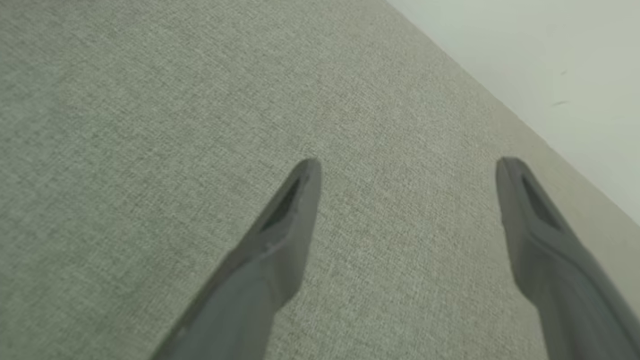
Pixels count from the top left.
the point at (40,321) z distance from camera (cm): 15
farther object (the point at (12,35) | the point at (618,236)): point at (618,236)
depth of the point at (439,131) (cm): 31
